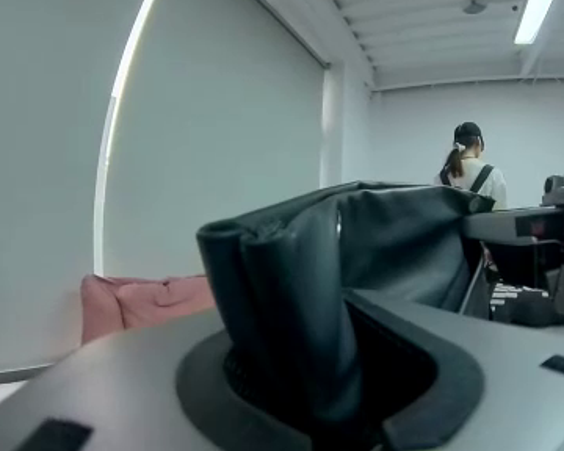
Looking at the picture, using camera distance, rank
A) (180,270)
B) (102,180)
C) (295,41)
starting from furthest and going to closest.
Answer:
(295,41) > (180,270) > (102,180)

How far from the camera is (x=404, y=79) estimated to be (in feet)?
7.75

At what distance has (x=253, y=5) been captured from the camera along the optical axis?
1.32m

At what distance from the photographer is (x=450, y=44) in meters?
1.67

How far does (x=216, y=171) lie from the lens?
4.551 feet

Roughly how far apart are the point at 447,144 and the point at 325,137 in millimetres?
1541

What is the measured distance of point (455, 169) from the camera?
3.498 ft

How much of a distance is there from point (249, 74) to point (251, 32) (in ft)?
1.15

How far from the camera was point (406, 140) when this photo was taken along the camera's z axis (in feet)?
8.33

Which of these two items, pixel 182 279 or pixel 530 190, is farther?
pixel 530 190

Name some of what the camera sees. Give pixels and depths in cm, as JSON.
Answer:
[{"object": "pink seat", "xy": [137, 303], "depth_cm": 83.9}]

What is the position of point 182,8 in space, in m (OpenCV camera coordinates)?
(-0.631, -1.190, 0.973)

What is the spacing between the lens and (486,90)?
74.59 inches

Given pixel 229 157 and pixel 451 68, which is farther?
pixel 451 68

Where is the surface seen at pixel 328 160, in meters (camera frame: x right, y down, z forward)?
(0.446, -0.631, 2.211)

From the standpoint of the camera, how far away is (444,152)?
2.31 m

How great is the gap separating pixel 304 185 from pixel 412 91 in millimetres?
2019

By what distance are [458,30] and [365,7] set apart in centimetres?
102.0
